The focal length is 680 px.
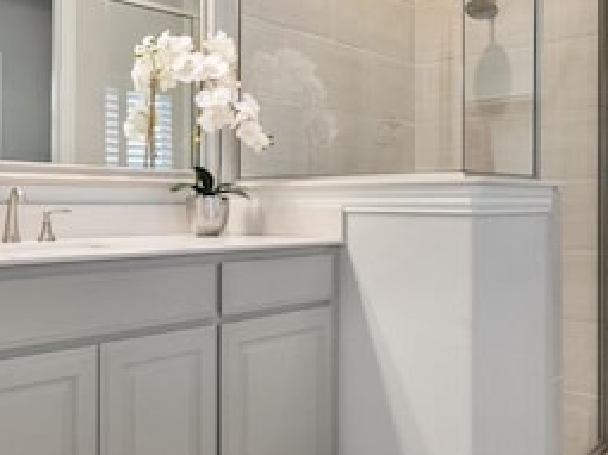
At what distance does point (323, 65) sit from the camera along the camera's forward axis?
8.46 feet

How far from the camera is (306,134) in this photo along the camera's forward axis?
8.11ft

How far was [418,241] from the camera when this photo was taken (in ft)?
6.04

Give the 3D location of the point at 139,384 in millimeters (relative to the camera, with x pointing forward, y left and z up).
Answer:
(1481, 363, -341)

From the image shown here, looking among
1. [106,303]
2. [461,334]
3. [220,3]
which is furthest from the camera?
[220,3]

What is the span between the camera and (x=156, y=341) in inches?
59.7

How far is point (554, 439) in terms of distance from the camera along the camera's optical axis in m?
2.12

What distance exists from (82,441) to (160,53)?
1.22 metres

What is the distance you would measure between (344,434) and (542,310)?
0.68 metres

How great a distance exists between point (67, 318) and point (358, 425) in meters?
0.97

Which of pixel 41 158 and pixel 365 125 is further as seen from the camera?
pixel 365 125

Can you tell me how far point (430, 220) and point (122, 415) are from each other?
91 cm

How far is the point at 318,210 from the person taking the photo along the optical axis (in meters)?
2.06

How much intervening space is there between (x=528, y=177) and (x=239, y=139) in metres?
0.93

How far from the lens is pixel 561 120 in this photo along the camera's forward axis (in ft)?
8.30

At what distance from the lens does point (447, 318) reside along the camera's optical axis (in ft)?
5.88

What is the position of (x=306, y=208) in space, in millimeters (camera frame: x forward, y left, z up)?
(2094, -1, 61)

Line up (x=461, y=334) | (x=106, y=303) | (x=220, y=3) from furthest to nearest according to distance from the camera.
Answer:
(x=220, y=3) → (x=461, y=334) → (x=106, y=303)

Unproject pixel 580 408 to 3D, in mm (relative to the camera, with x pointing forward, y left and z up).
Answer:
(2716, -1048, -689)

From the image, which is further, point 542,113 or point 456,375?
point 542,113

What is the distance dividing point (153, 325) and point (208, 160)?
907 mm

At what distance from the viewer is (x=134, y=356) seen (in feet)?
4.83
